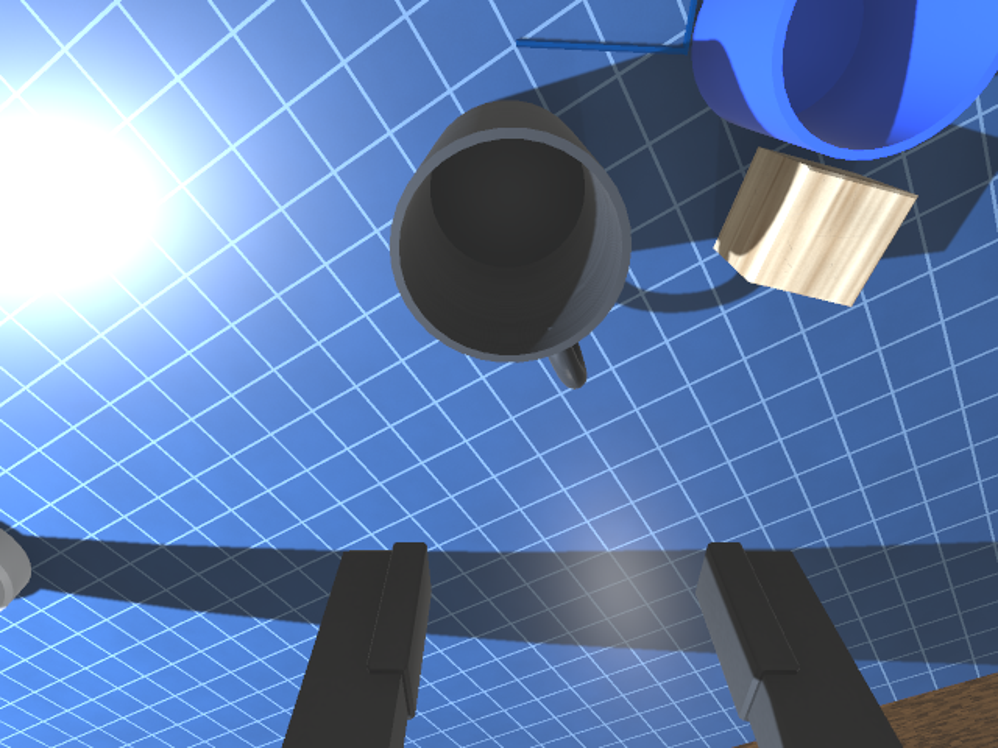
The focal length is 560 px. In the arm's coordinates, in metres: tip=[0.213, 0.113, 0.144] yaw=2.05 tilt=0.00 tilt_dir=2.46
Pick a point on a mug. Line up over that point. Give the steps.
Mug: at (512, 239)
Where the gripper would land: (523, 230)
Gap right in the image ≈ -0.005 m
Gap up in the image ≈ -0.004 m
Image right, in the arm's axes = (cos(yaw), sin(yaw)) = (cos(2.05), sin(2.05)) = (-0.461, 0.887)
Image up, in the arm's axes = (-sin(yaw), cos(yaw)) = (-0.887, -0.461)
Move = gap right × image right + gap up × image up = -0.005 × (-0.461, 0.887) + (-0.004) × (-0.887, -0.461) = (0.006, -0.003) m
Goal = tip + move = (0.213, 0.113) + (0.006, -0.003) = (0.219, 0.110) m
Length of the move = √(0.006² + (-0.003)²) = 0.007 m
Lined up already (within 0.02 m)? 0.007 < 0.02, so yes
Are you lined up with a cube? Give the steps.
Cube: at (810, 226)
Where the gripper would land: (523, 230)
Gap right in the image ≈ 0.112 m
Gap up in the image ≈ 0.013 m
Image right, in the arm's axes = (cos(yaw), sin(yaw)) = (cos(2.05), sin(2.05)) = (-0.461, 0.887)
Image up, in the arm's axes = (-sin(yaw), cos(yaw)) = (-0.887, -0.461)
Move = gap right × image right + gap up × image up = 0.112 × (-0.461, 0.887) + 0.013 × (-0.887, -0.461) = (-0.063, 0.093) m
Goal = tip + move = (0.213, 0.113) + (-0.063, 0.093) = (0.150, 0.206) m
Length of the move = √((-0.063)² + 0.093²) = 0.112 m
Lined up (within 0.02 m)? 0.112 ≥ 0.02, so no
